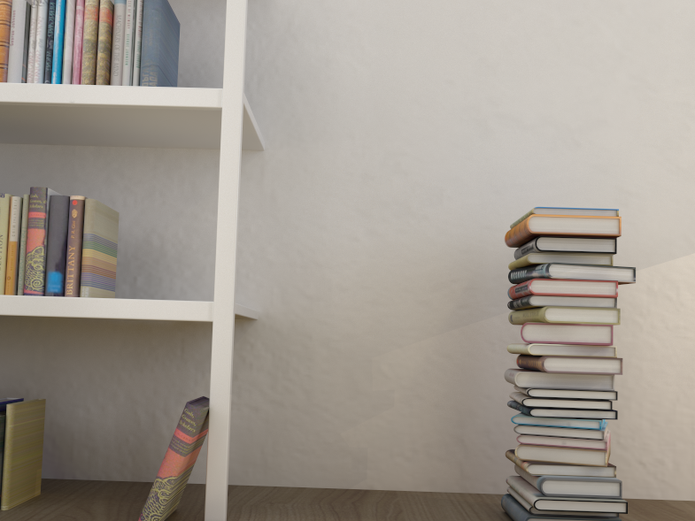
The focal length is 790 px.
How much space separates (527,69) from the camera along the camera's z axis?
7.19ft

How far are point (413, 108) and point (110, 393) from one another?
1.13 metres

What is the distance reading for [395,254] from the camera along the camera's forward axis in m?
2.14

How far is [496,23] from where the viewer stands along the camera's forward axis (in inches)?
86.8

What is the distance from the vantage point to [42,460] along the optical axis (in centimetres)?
208

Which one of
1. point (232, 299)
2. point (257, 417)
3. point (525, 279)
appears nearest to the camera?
point (232, 299)

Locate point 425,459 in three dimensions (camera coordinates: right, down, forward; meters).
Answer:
(0.21, 0.53, 2.08)

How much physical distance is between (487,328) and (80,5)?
1.29 meters

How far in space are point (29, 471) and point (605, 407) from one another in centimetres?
130

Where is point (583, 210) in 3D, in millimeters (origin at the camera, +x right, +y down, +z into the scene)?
(511, -109, 1709)

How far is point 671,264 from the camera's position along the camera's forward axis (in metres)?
2.13

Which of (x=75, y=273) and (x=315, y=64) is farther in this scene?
(x=315, y=64)

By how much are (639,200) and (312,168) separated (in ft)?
2.94

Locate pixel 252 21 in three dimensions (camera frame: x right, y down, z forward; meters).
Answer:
(-0.26, -0.66, 2.21)

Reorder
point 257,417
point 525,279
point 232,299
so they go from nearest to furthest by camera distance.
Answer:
point 232,299
point 525,279
point 257,417

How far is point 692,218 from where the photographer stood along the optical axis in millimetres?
2146

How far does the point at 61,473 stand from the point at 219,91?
112cm

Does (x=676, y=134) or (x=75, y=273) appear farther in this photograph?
(x=676, y=134)

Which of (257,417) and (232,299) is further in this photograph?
(257,417)

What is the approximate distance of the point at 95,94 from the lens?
171cm

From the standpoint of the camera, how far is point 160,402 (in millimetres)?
2095

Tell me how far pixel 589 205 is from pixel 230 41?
1058 mm

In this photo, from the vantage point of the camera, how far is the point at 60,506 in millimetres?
1742
